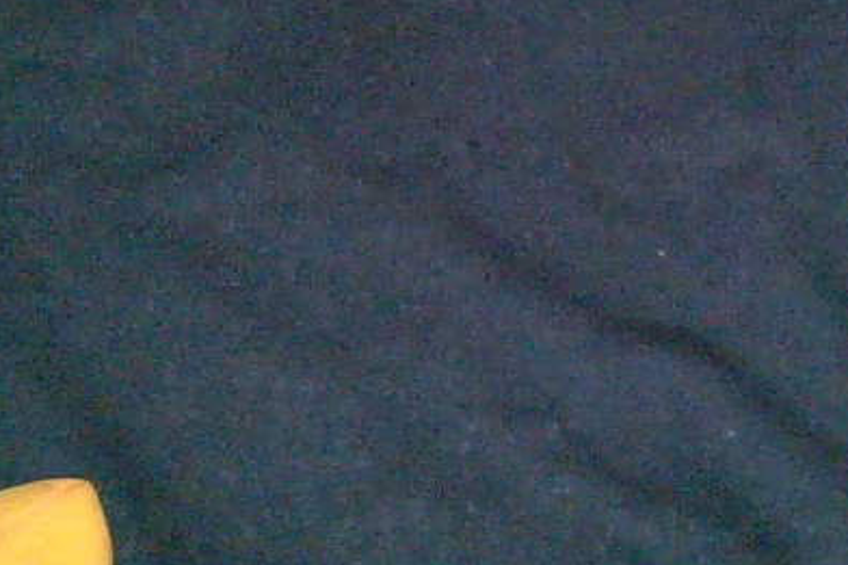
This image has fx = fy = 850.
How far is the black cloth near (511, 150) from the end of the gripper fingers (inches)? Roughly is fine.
4
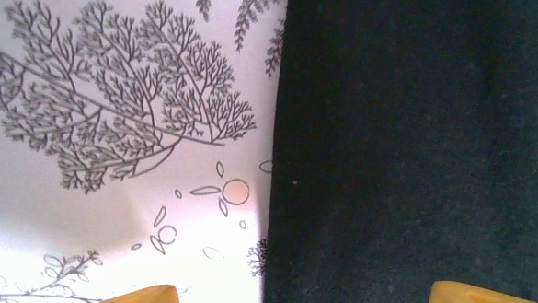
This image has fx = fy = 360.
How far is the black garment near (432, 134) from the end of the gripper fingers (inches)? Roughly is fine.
3
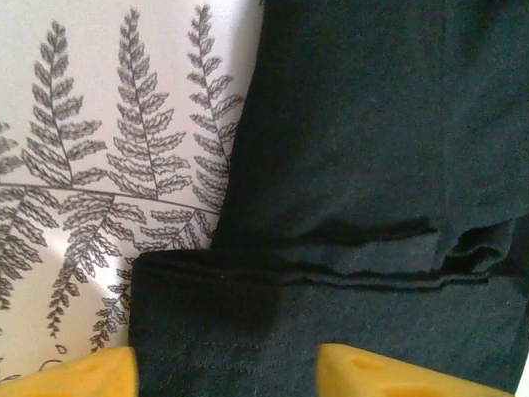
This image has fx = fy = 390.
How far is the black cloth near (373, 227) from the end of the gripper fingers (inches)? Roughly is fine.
3
